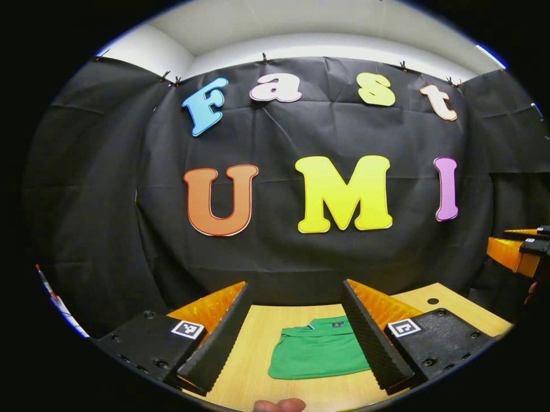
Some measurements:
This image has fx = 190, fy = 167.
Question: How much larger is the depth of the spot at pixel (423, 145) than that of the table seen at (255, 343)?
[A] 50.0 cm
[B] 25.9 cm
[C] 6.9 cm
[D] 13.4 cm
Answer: D

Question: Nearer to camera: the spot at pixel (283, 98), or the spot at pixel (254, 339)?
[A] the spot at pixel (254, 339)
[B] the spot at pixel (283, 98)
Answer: A

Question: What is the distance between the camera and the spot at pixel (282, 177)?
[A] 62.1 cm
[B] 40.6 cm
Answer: A

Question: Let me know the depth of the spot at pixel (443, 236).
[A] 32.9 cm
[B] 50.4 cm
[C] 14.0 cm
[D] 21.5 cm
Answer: B

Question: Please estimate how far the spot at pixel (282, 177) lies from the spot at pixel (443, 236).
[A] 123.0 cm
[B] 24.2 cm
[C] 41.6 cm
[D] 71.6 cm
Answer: D

